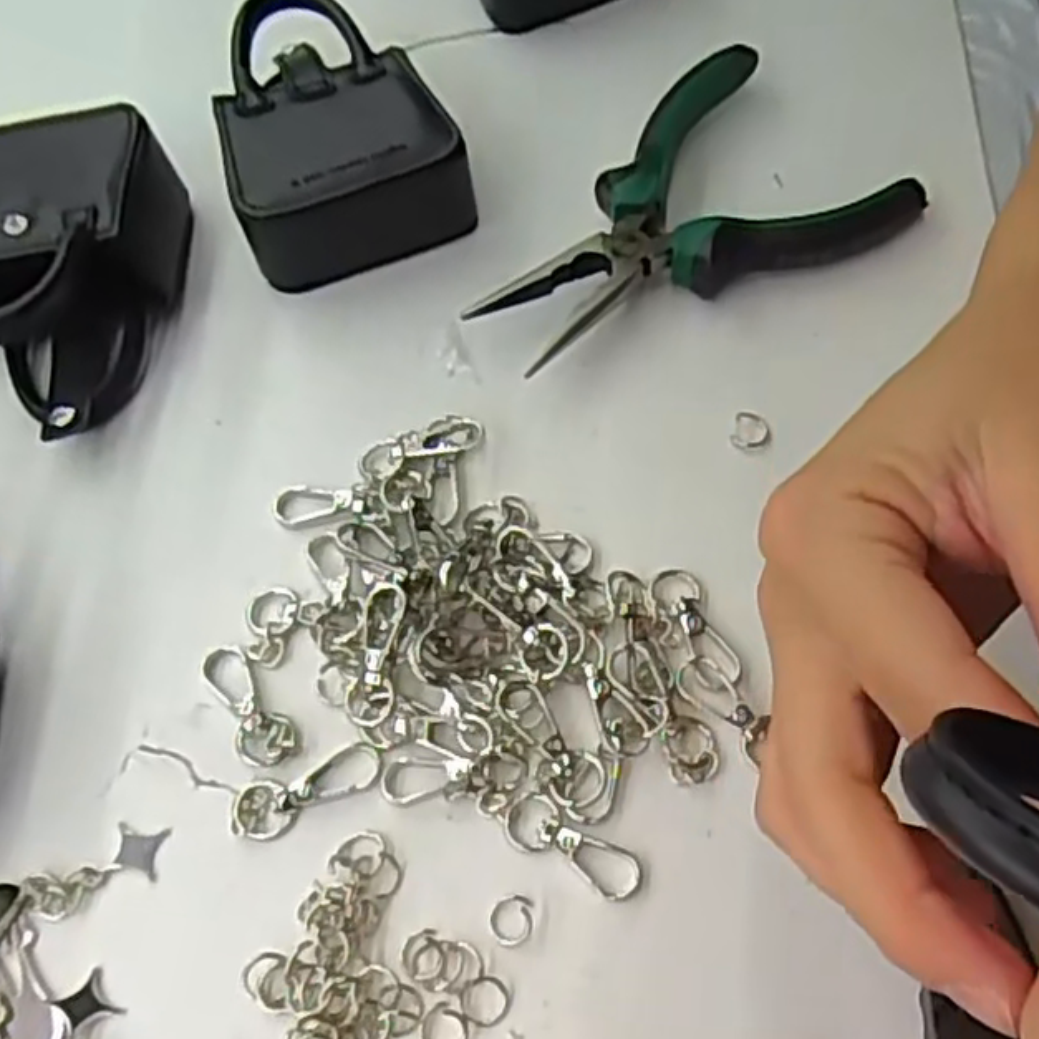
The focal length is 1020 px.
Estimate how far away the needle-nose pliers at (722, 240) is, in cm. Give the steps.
Opposite edges: (744, 44), (497, 314)
Actual size across the view ≈ 12.5 cm
Size in the image = √((744 − 497)² + (314 − 44)²) = 366 px
Distance = focal length × actual size ÷ size in the image = 1020 × 12.5 ÷ 366 = 34.8 cm
